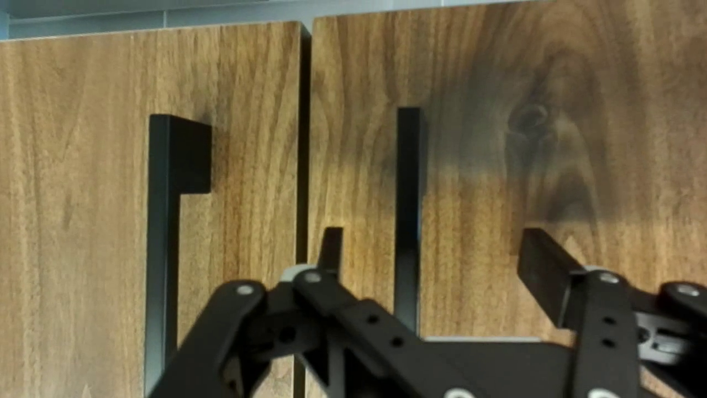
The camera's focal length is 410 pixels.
Query: Distance of the point at 27,326 from the lens, in cm? Return JSON.
Result: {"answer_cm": 22.7}
Query: Give me the depth of the point at 598,115. (in cm) Return JSON.
Result: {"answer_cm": 17.9}
Query: What distance separates the similar black handle at pixel 408,210 from the camera, in cm? Return JSON.
Result: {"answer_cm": 16.6}
